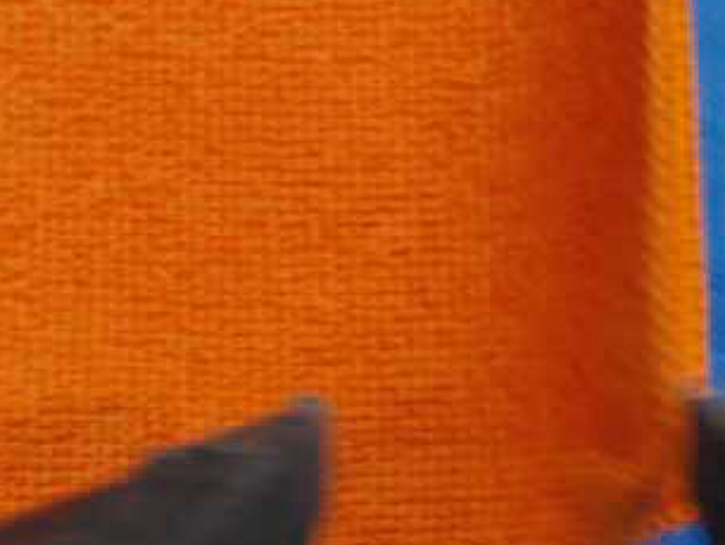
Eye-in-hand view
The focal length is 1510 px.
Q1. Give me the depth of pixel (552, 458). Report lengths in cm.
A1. 19 centimeters

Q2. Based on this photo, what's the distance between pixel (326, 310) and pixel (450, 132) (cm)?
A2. 3 centimeters

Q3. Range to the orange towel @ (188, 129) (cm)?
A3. 21 centimeters

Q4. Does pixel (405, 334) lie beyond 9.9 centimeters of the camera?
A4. Yes

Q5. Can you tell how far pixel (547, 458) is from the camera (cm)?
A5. 19 centimeters

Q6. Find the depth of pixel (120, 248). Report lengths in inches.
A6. 8 inches

